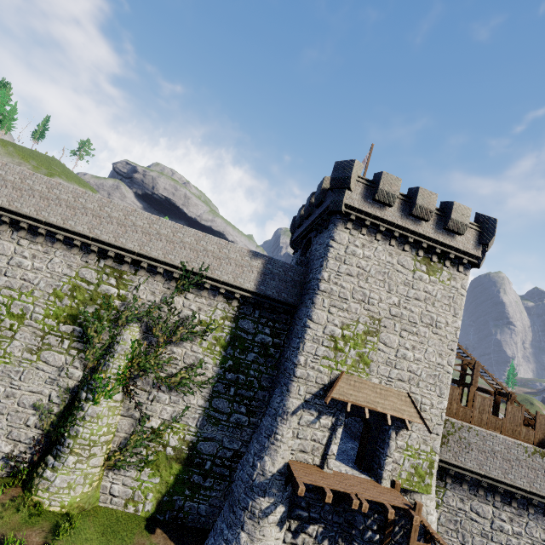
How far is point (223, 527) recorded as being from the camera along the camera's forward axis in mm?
13758

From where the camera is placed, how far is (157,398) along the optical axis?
52.9ft

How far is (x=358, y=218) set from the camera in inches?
655

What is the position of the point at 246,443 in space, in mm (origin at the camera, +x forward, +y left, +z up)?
(16688, 1591, -10456)

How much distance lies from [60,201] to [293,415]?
18154mm

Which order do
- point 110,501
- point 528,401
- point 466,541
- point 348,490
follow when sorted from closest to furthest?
1. point 348,490
2. point 110,501
3. point 466,541
4. point 528,401

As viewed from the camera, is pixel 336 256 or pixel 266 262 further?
pixel 266 262

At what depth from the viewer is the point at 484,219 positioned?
58.9 feet

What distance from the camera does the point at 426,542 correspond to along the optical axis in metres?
14.5

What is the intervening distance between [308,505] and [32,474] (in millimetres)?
14333

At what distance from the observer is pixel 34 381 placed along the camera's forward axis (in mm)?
15125

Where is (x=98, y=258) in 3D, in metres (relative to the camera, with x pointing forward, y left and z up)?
(16.59, 10.60, 0.86)

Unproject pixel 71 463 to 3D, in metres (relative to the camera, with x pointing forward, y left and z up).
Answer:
(13.92, 10.29, -9.77)

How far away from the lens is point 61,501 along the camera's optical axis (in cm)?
1352

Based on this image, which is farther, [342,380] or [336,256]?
[336,256]

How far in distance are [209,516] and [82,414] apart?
9305 mm

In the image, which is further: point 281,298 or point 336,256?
point 281,298

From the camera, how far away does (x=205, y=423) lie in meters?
16.4

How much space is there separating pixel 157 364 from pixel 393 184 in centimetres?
1790

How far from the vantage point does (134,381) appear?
51.4ft

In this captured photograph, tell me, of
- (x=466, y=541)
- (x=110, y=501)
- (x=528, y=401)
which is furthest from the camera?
(x=528, y=401)

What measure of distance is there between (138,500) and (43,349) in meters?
10.0

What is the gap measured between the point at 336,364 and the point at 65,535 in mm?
15083
